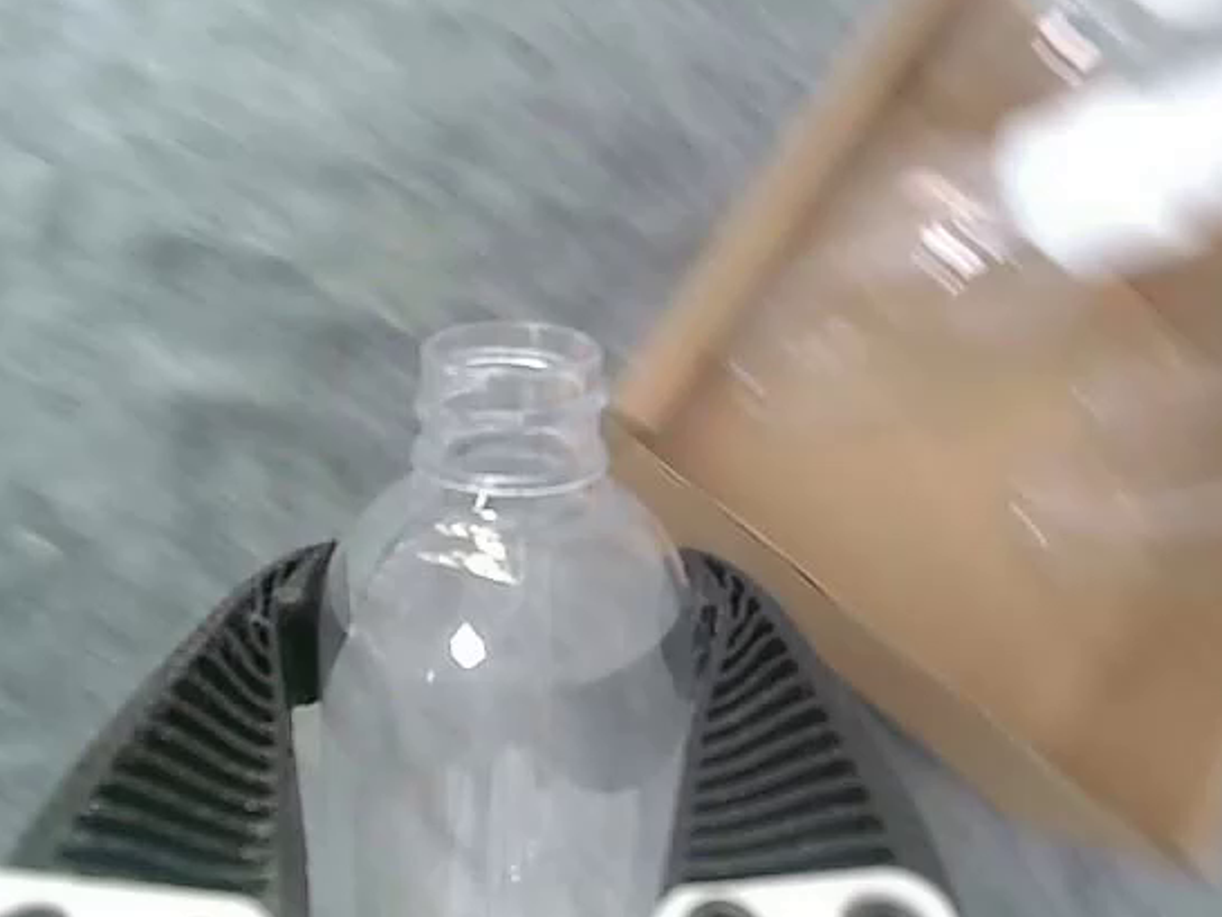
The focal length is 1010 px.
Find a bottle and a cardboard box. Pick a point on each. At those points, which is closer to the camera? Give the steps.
Bottle: at (507, 646), depth ≈ 11.5 cm
Cardboard box: at (1090, 707), depth ≈ 31.2 cm
Compare the depths: 11.5 < 31.2
Answer: bottle
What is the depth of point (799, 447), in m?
0.327
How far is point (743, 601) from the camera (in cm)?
12.1
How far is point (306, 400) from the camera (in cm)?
27.7
